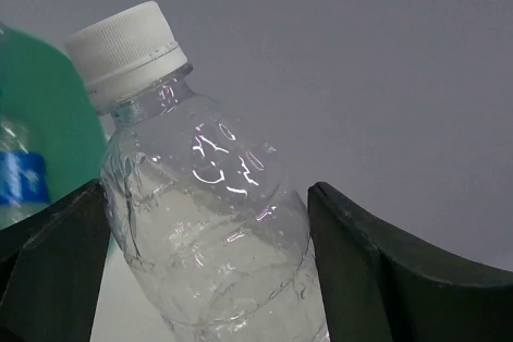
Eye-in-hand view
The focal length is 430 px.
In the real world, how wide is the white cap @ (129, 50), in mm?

39 mm.

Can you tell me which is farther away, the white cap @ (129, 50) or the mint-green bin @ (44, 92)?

The mint-green bin.

